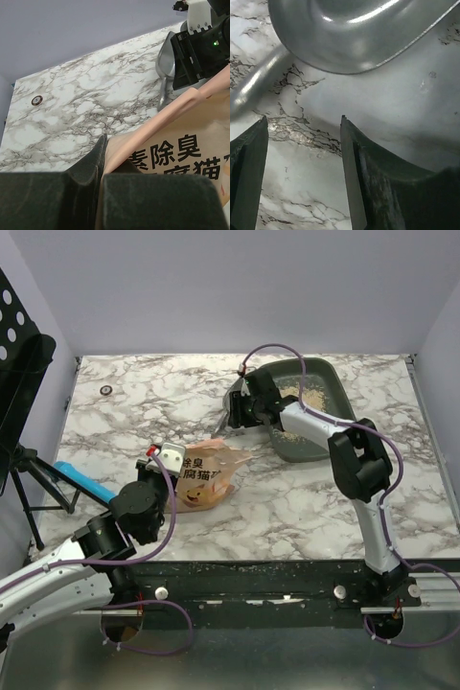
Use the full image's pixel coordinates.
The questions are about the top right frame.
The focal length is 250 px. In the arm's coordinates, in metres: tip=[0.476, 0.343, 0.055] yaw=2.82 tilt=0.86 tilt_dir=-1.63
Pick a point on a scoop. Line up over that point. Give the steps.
Scoop: at (362, 4)
Spot straight below the gripper: (318, 118)
Gap right in the image ≈ 0.033 m
Gap up in the image ≈ 0.075 m
Image right, in the arm's axes = (cos(yaw), sin(yaw)) = (cos(2.82), sin(2.82)) = (-0.949, 0.316)
Image up, in the arm's axes = (-sin(yaw), cos(yaw)) = (-0.316, -0.949)
Move = gap right · image right + gap up · image up = 0.033 · (-0.949, 0.316) + 0.075 · (-0.316, -0.949) = (-0.055, -0.061) m
Goal = tip + move = (0.476, 0.343) + (-0.055, -0.061) = (0.421, 0.282) m
Distance to move = √((-0.055)² + (-0.061)²) = 0.082 m
Lined up already (within 0.02 m)? 0.082 ≥ 0.02, so no
